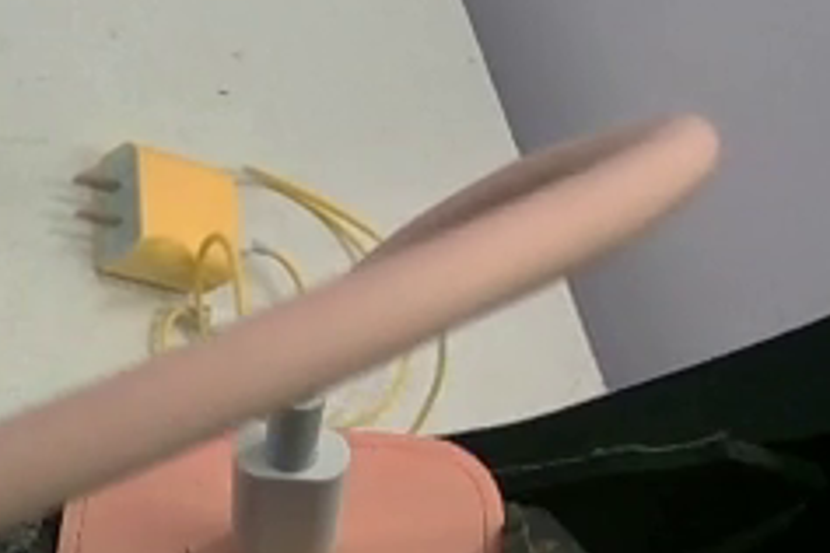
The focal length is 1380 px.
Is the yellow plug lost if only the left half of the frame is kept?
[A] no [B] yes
[A] no

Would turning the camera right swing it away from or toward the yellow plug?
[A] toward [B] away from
[B] away from

